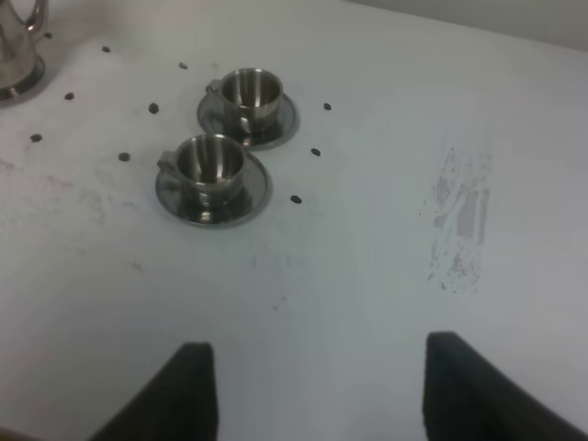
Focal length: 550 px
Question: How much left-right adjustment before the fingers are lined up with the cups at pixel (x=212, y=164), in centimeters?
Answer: For the cups at pixel (x=212, y=164): 7.1 centimeters to the left.

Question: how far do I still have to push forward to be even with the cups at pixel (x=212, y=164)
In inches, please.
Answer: 13.9 inches in the pointing direction.

